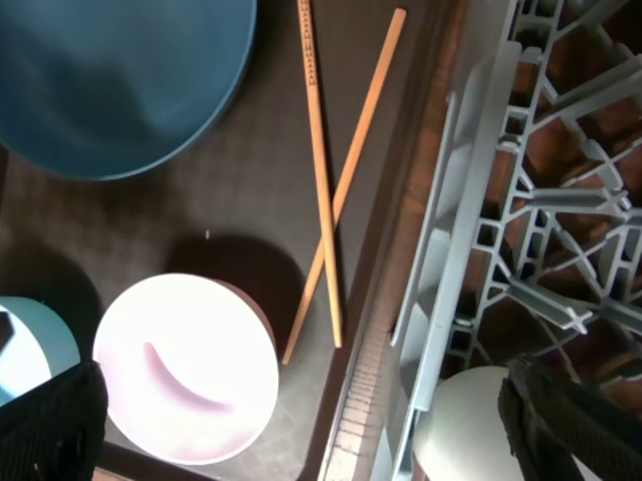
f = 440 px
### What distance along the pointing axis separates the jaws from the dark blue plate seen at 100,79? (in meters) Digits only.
0.253

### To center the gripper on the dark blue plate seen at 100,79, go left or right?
left

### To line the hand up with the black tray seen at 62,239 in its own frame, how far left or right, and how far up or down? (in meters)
0.176 left and 0.063 down

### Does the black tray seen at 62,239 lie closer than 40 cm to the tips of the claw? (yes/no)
Yes.

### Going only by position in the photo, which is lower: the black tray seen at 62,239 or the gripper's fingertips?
The gripper's fingertips.

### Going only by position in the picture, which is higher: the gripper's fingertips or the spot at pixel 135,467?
The gripper's fingertips.

